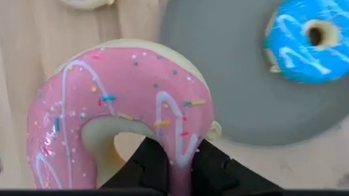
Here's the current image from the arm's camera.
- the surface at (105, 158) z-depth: 10 cm
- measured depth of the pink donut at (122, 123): 9 cm
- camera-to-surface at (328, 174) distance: 28 cm
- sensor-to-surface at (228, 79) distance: 26 cm
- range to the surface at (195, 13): 26 cm
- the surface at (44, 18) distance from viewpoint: 26 cm
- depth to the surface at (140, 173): 7 cm
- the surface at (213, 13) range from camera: 26 cm
